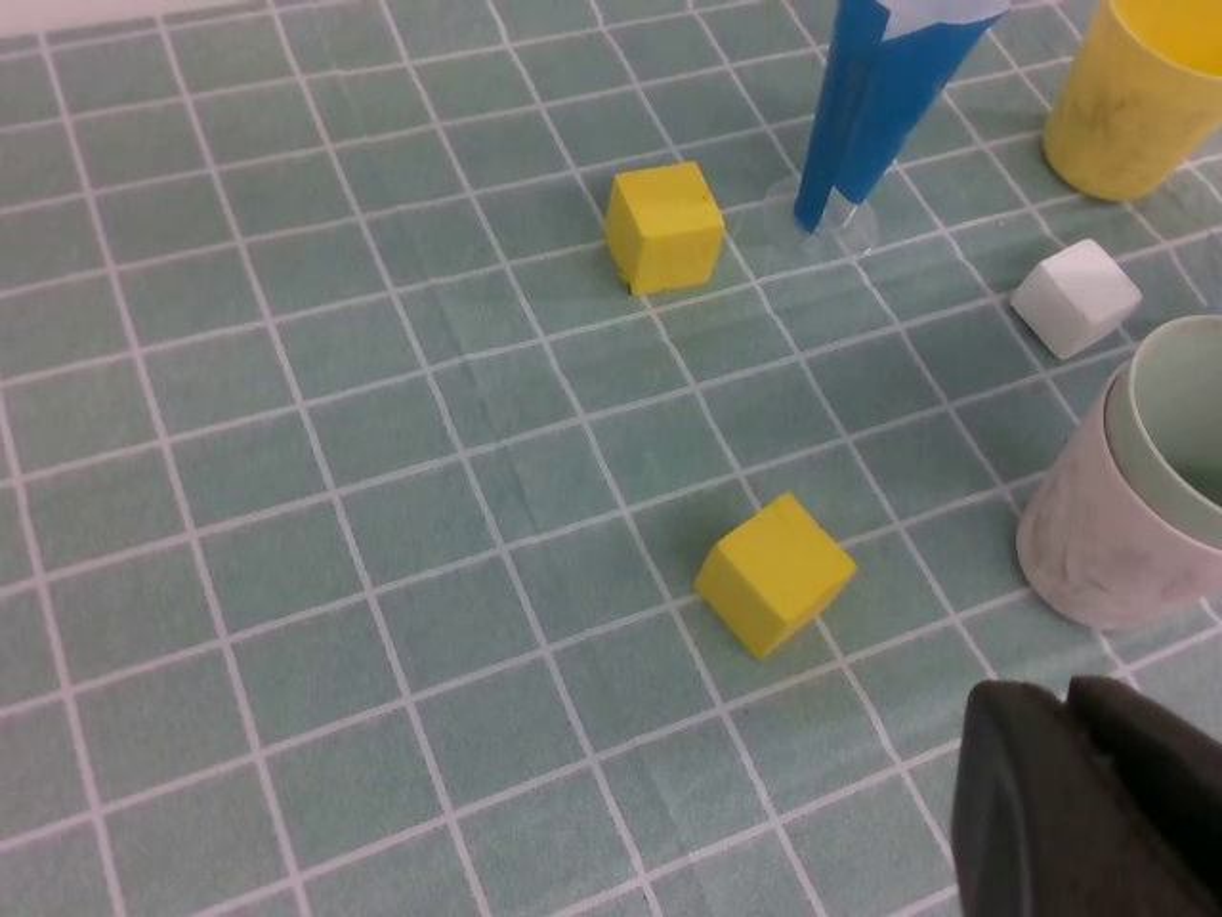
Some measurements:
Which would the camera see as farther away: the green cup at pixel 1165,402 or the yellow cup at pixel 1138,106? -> yellow cup
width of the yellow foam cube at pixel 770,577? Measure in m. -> 0.047
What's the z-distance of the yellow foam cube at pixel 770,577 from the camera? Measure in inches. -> 15.2
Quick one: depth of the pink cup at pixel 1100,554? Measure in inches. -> 15.7
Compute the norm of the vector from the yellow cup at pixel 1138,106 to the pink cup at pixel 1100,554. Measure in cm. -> 23.0
